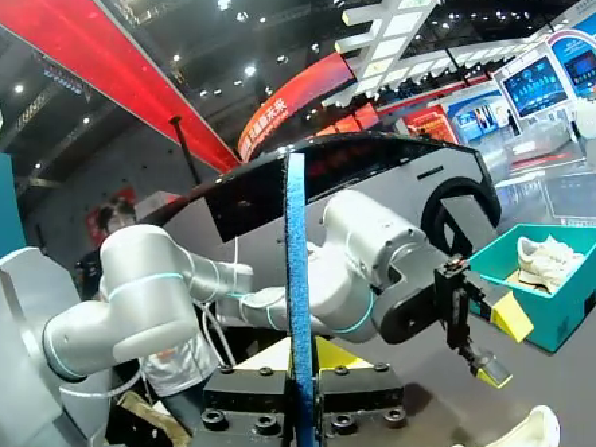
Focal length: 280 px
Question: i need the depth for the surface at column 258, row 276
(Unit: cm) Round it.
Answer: 265 cm

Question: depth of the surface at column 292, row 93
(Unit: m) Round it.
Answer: 6.03 m

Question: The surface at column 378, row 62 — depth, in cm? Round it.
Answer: 643 cm

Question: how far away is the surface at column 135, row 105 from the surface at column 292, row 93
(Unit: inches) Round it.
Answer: 137 in

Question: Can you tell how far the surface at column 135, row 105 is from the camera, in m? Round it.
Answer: 4.88 m

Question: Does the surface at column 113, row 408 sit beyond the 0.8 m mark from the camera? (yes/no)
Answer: Yes

